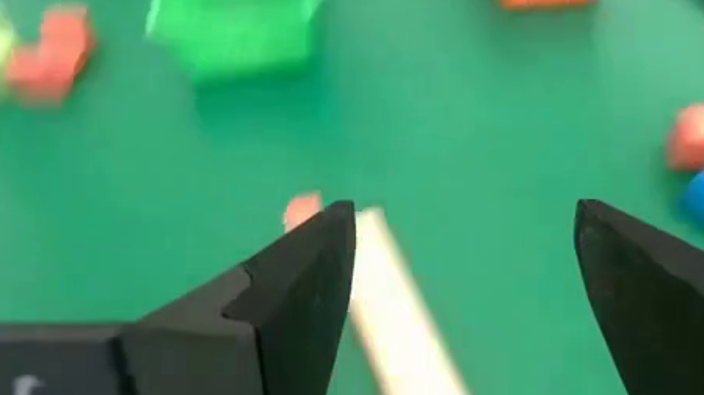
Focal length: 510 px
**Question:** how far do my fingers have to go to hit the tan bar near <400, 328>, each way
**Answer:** 0.017m left; 0.121m down; 0.101m forward

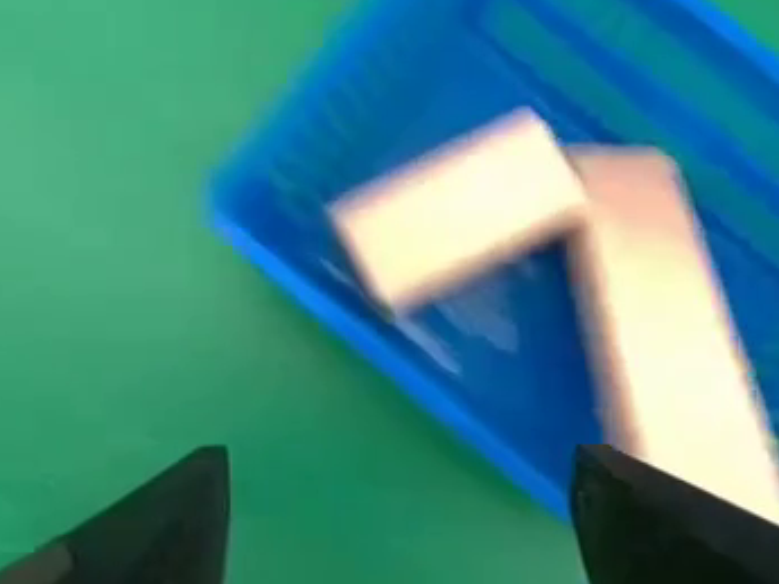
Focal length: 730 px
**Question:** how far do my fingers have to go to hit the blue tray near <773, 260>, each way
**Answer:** 0.115m right; 0.008m up; 0.102m forward

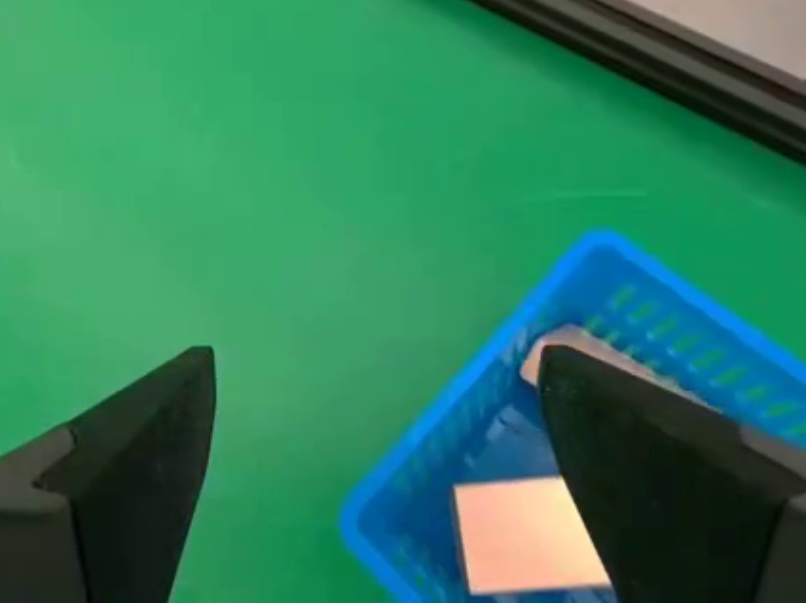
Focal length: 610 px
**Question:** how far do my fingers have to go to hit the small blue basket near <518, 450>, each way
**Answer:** 0.056m right; 0.072m down; 0.069m forward

